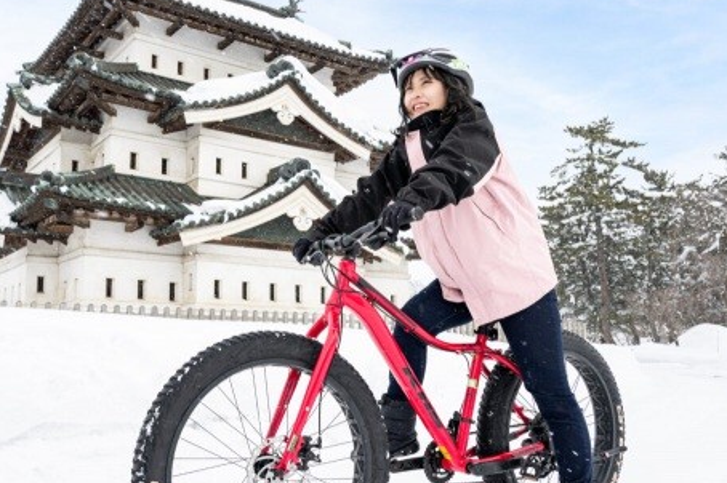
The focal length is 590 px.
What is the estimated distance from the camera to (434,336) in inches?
95.4

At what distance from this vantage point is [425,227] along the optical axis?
91.8 inches

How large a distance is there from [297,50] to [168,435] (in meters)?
17.1

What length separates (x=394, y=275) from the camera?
17330mm

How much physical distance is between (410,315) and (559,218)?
111 feet

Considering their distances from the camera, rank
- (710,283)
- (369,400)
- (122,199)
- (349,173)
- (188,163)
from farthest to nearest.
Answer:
(710,283), (349,173), (188,163), (122,199), (369,400)

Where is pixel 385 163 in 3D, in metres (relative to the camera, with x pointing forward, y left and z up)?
(2.56, -0.09, 0.33)

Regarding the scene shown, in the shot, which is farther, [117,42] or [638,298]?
[638,298]

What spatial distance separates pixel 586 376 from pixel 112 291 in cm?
1228

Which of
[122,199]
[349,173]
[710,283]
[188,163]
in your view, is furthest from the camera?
[710,283]

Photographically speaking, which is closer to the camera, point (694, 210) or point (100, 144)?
point (100, 144)

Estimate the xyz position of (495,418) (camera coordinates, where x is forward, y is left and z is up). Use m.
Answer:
(2.31, -0.50, -0.68)

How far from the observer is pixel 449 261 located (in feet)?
7.41

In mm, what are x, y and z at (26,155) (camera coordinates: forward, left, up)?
(17774, 10540, 2702)

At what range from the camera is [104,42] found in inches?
648

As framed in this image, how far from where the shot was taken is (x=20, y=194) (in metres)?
13.9

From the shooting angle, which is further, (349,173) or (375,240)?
(349,173)

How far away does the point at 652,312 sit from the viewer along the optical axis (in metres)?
29.4

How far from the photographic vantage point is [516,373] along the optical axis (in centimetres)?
242

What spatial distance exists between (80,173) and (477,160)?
40.5 feet

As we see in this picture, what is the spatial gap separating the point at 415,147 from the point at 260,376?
4065 millimetres

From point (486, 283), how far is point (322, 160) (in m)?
14.8

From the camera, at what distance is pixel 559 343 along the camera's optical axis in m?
2.21
